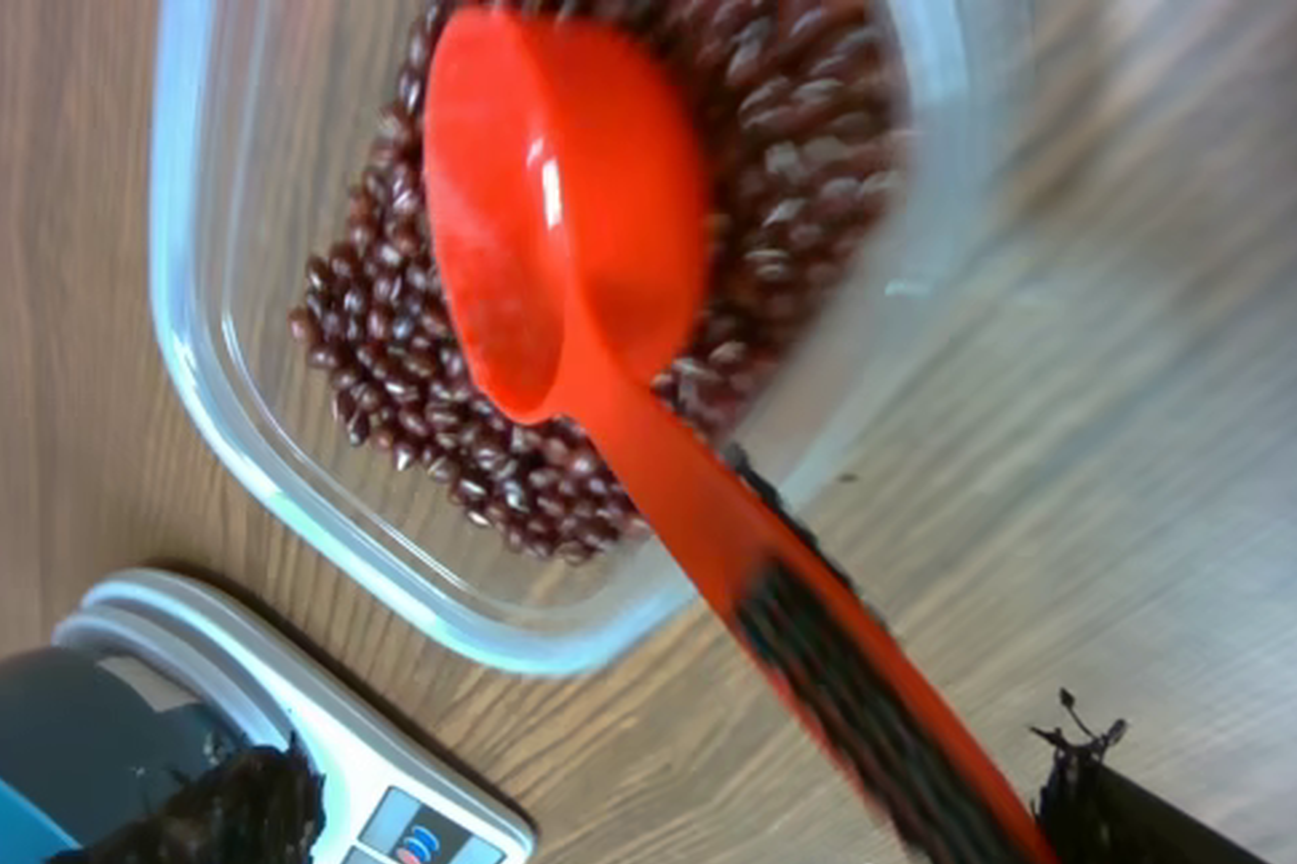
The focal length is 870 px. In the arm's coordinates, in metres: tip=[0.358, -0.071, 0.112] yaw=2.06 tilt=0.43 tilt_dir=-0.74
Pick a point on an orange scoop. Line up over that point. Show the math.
Orange scoop: at (565, 164)
Going straight down, the gripper lands at: (913, 362)
Gap right in the picture ≈ -0.049 m
Gap up in the picture ≈ 0.049 m
Picture right, in the arm's axes = (cos(yaw), sin(yaw)) = (cos(2.06), sin(2.06)) = (-0.470, 0.883)
Picture up, in the arm's axes = (-sin(yaw), cos(yaw)) = (-0.883, -0.470)
Move = gap right × picture right + gap up × picture up = -0.049 × (-0.470, 0.883) + 0.049 × (-0.883, -0.470) = (-0.020, -0.066) m
Target = tip + move = (0.358, -0.071) + (-0.020, -0.066) = (0.338, -0.137) m
Length of the move = √((-0.020)² + (-0.066)²) = 0.069 m
Lined up before moving (within 0.02 m)? 0.069 ≥ 0.02, so no
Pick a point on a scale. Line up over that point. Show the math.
Scale: at (421, 846)
Going straight down, the gripper lands at: (913, 362)
Gap right in the picture ≈ -0.167 m
Gap up in the picture ≈ -0.248 m
Picture right, in the arm's axes = (cos(yaw), sin(yaw)) = (cos(2.06), sin(2.06)) = (-0.470, 0.883)
Picture up, in the arm's axes = (-sin(yaw), cos(yaw)) = (-0.883, -0.470)
Move = gap right × picture right + gap up × picture up = -0.167 × (-0.470, 0.883) + (-0.248) × (-0.883, -0.470) = (0.297, -0.031) m
Target = tip + move = (0.358, -0.071) + (0.297, -0.031) = (0.655, -0.102) m
Length of the move = √(0.297² + (-0.031)²) = 0.299 m
Lined up before moving (within 0.02 m)? 0.299 ≥ 0.02, so no
